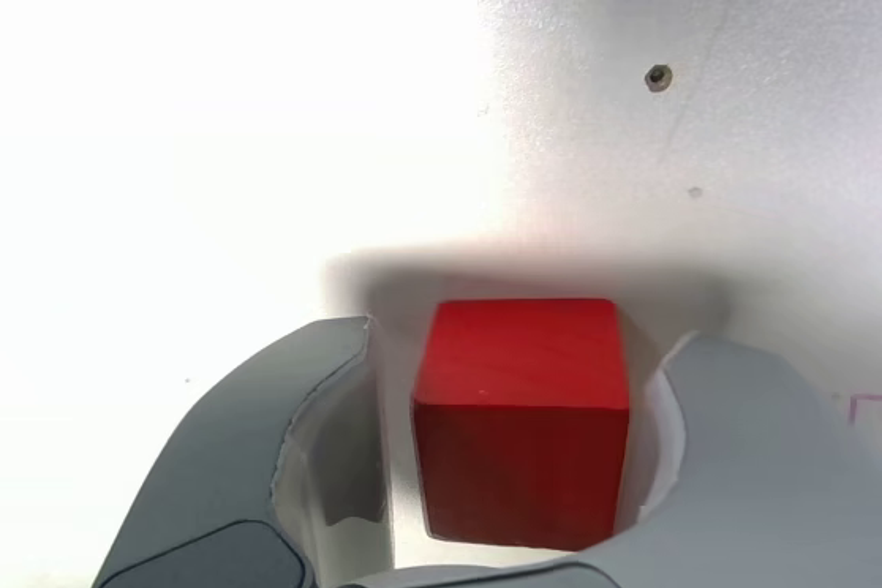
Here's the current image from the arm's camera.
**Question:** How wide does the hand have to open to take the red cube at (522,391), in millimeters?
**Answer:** Approximately 38 millimeters

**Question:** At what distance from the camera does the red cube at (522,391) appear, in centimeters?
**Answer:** Approximately 11.4 centimeters

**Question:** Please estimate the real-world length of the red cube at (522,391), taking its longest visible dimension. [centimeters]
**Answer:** Approximately 5.4 centimeters

